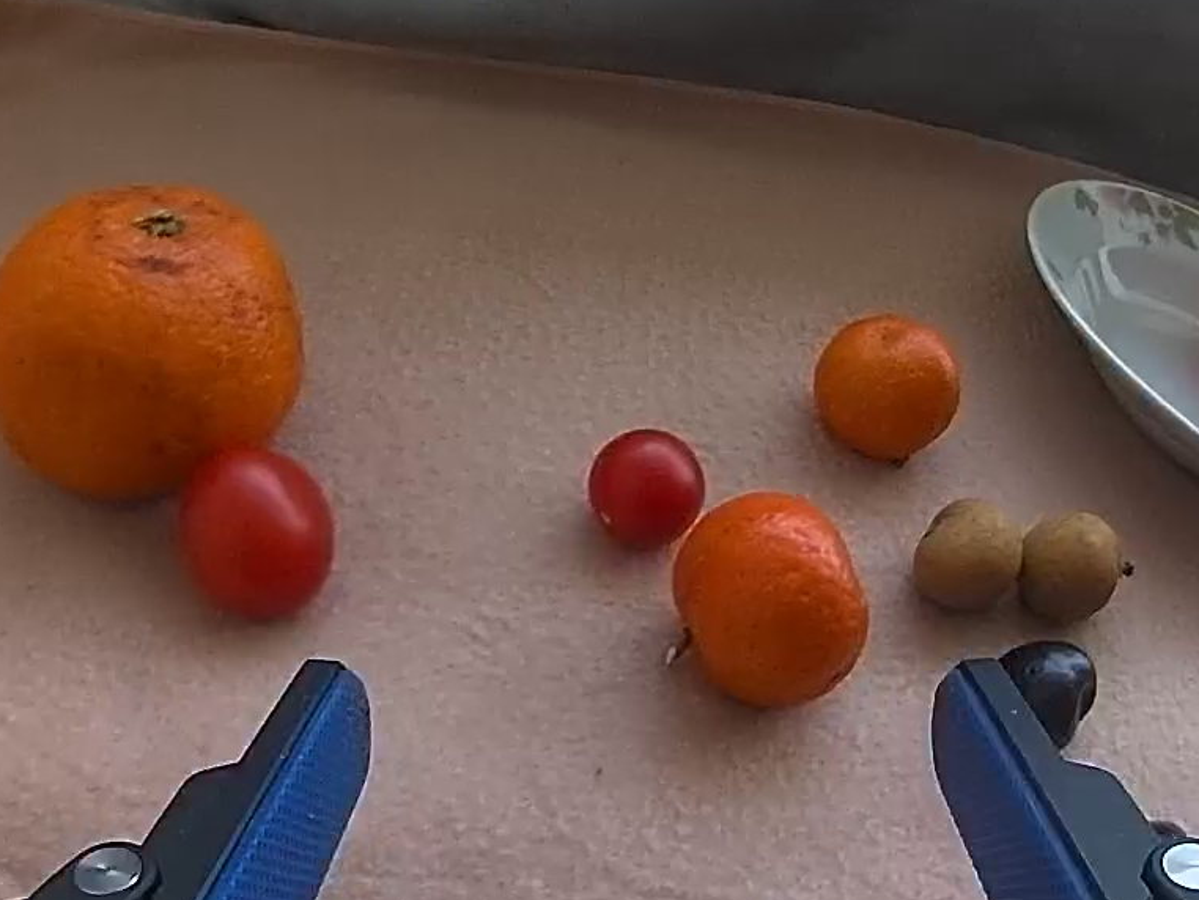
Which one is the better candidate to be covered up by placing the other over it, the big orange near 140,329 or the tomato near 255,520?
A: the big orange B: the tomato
B
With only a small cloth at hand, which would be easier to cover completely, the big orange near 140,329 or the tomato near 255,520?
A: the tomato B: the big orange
A
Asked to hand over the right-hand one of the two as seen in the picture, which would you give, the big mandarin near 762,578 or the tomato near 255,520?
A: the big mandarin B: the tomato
A
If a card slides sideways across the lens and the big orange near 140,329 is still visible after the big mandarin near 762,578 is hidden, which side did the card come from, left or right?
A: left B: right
B
